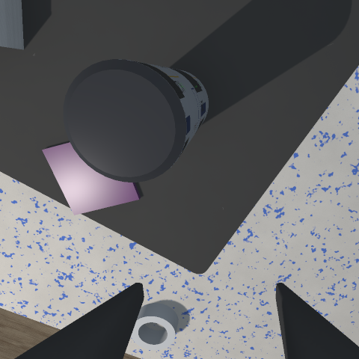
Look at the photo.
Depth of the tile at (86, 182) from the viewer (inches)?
Around 11.2 in.

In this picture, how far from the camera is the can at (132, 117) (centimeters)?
Around 12.3 cm.

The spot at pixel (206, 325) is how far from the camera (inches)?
13.0 in.

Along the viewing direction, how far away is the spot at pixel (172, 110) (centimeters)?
I'd say 11.9 cm.

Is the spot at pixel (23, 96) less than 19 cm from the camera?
nope

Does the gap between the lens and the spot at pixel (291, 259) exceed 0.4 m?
nope

